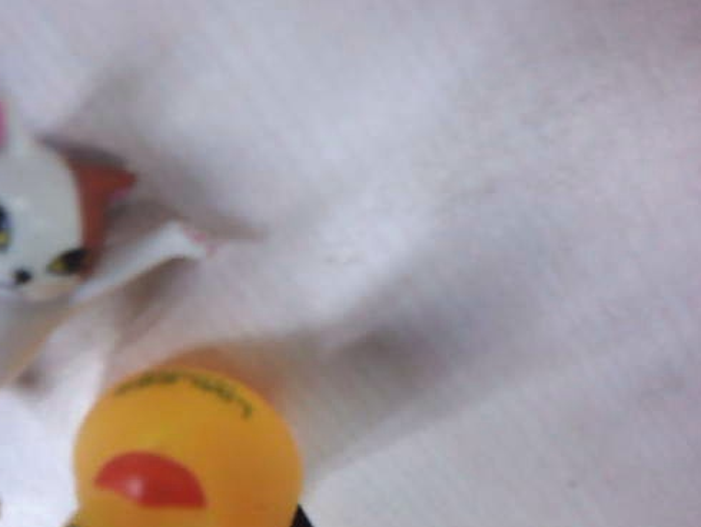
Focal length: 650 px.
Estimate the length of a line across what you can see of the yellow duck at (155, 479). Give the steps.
Real size ≈ 3.0 cm
Edge pixels: (75, 479), (301, 479)
Size in the image = 301 - 75 = 226 px
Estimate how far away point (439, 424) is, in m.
0.103
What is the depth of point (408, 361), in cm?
9.8
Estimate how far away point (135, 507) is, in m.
0.069
